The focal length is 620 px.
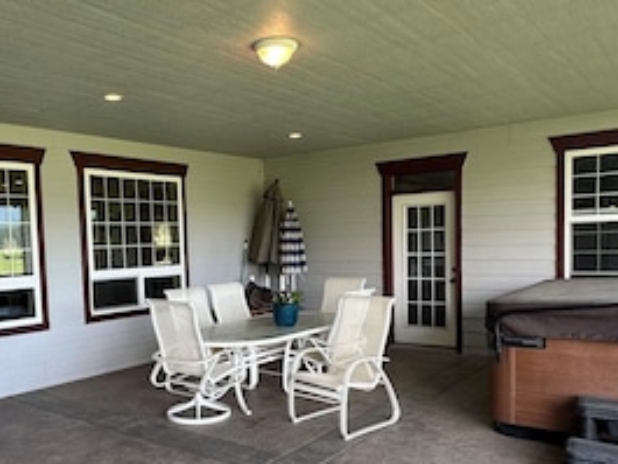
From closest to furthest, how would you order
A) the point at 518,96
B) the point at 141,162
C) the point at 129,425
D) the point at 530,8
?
1. the point at 530,8
2. the point at 129,425
3. the point at 518,96
4. the point at 141,162

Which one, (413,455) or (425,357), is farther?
(425,357)

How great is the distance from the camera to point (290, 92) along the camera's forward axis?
5.20 metres

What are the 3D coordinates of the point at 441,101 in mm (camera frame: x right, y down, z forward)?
(1151, -1138, 5800)

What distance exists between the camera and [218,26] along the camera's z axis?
3.58 metres

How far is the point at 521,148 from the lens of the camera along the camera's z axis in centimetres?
702

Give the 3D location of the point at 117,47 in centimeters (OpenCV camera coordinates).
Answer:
(-121, -113, 385)

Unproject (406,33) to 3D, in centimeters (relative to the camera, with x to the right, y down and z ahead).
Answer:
(56, -118, 393)

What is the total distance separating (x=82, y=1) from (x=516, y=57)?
9.62ft

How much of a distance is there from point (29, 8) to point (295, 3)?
1.37 m

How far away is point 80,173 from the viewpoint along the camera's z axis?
21.3 ft

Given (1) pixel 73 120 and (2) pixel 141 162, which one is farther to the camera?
(2) pixel 141 162

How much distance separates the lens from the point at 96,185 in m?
6.73

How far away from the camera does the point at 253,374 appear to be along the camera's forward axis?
5817mm

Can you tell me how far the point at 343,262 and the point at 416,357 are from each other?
65.8 inches

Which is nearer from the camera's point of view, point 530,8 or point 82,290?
point 530,8

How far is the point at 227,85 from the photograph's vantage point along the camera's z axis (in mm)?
4867

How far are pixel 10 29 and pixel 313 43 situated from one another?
5.87ft

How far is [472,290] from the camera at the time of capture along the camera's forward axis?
287 inches

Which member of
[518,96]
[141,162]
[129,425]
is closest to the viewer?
[129,425]

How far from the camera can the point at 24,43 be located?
3663 mm

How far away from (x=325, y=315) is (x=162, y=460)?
244cm

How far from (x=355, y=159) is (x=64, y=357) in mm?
4325
